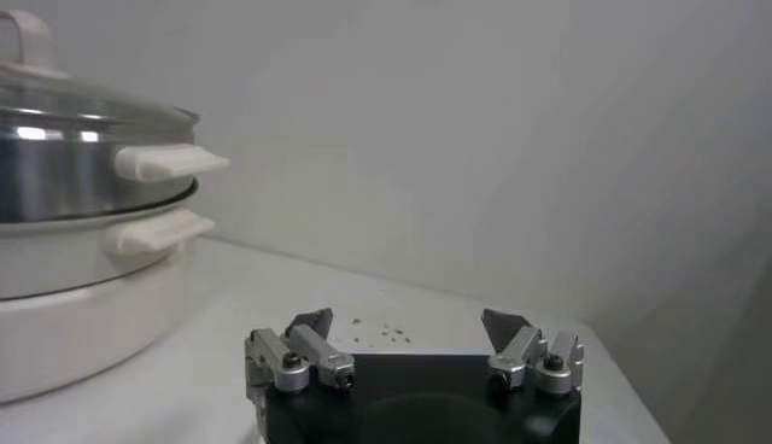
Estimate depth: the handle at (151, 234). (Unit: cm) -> Looks like 31.3cm.
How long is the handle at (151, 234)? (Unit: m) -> 0.089m, roughly.
